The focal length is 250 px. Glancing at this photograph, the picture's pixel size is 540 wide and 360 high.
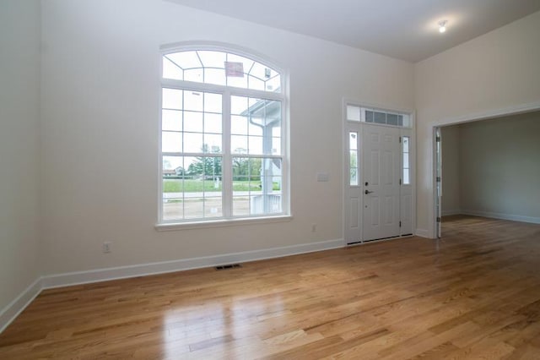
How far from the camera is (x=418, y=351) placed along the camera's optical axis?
180 cm

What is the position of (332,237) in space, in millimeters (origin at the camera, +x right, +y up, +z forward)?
(1077, -989, 4391)

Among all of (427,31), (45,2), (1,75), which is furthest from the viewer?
(427,31)

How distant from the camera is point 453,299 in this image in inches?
101

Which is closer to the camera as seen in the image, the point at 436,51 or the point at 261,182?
the point at 261,182

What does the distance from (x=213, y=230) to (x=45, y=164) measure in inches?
81.3

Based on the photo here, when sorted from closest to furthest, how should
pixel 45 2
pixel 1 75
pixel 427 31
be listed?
pixel 1 75
pixel 45 2
pixel 427 31

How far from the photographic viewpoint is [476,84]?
14.1 ft

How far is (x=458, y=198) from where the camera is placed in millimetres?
8117

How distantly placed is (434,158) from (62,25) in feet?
19.9

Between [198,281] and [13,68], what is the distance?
9.07ft

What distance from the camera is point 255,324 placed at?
213 cm

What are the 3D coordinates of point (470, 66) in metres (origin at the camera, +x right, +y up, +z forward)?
(3.46, 1.96, 4.36)

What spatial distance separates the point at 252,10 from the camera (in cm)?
347

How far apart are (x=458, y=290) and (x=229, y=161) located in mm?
3181

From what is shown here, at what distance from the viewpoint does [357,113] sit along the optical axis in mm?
4664

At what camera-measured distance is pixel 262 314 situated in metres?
2.29

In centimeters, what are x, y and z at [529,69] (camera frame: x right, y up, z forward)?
(379, 161, 369)

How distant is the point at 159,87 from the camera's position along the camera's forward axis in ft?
10.8

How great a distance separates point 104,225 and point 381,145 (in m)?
4.71

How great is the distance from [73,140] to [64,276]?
156cm

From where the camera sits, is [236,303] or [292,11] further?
[292,11]

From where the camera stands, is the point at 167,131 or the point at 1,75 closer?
the point at 1,75
